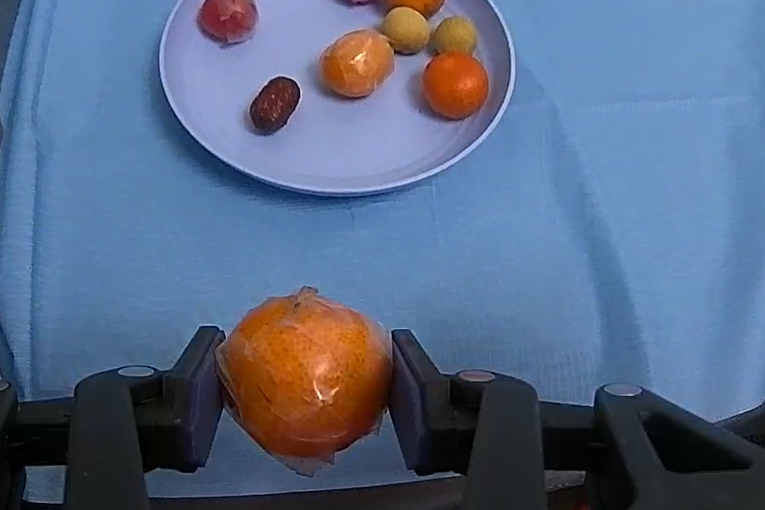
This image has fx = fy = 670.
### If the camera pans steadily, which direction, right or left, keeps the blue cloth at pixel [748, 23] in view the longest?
right

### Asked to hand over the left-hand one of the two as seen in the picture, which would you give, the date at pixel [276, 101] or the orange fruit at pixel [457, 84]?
the date

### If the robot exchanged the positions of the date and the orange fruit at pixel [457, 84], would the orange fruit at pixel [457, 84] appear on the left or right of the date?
left

